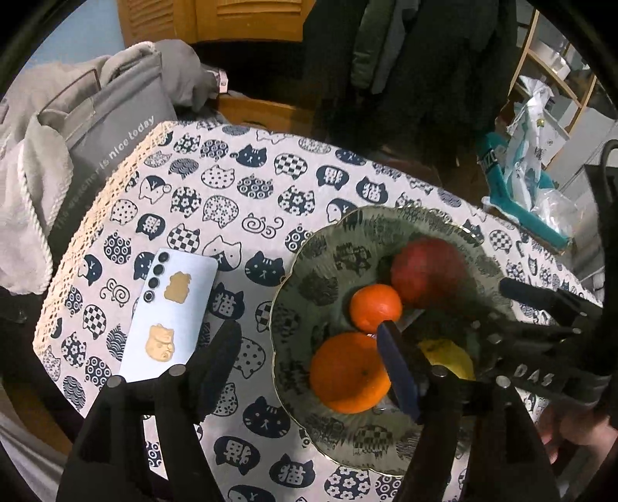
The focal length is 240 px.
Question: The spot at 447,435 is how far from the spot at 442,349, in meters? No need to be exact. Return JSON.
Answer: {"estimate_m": 0.13}

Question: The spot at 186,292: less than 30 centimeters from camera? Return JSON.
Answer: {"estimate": true}

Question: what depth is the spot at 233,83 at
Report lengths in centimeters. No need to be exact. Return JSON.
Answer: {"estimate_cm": 62}

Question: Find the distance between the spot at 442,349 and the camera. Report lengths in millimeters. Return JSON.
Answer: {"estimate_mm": 158}

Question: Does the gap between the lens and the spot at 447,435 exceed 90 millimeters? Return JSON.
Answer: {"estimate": false}

